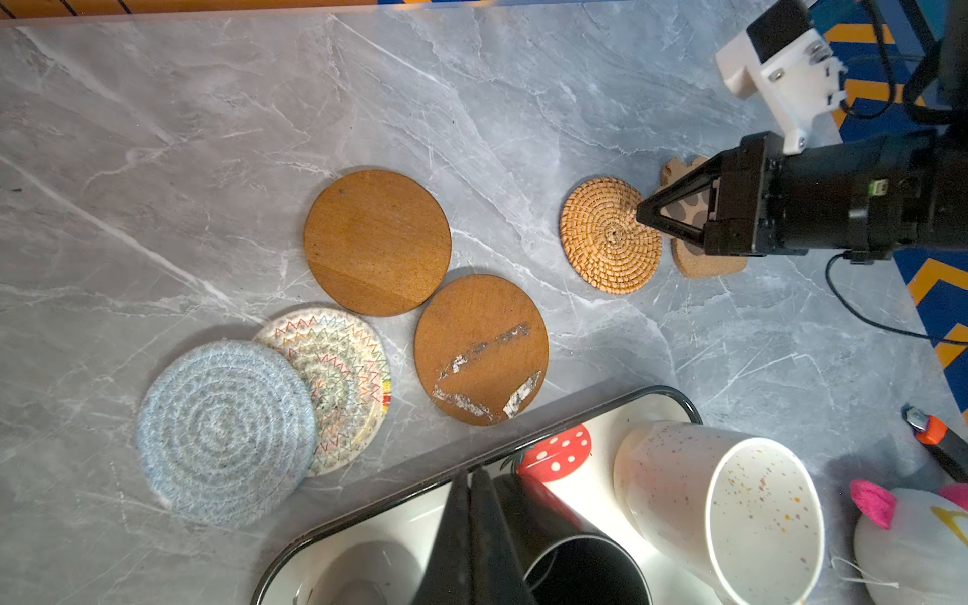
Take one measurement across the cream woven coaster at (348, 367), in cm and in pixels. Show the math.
Actual span ≈ 10.5 cm
Opposite edges: (303, 306), (361, 452)
Span in pixels = √((361 - 303)² + (452 - 306)²) = 157 px
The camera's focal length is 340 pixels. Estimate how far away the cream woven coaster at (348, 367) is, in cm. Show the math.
Distance from the camera = focal length · actual span / span in pixels = 340 · 10.5 / 157 = 22.7 cm
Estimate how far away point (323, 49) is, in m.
0.290
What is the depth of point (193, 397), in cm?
21.8
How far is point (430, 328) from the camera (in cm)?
25.9
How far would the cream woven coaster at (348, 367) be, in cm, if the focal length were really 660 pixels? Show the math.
Distance from the camera = focal length · actual span / span in pixels = 660 · 10.5 / 157 = 44.1 cm
